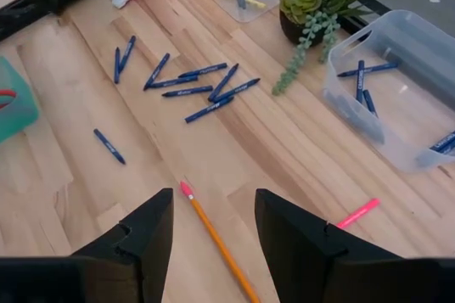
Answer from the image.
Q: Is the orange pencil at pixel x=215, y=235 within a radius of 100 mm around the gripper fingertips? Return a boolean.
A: false
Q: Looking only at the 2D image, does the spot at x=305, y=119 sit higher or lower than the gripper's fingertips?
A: higher
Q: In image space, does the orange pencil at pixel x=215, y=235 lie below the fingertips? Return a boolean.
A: true
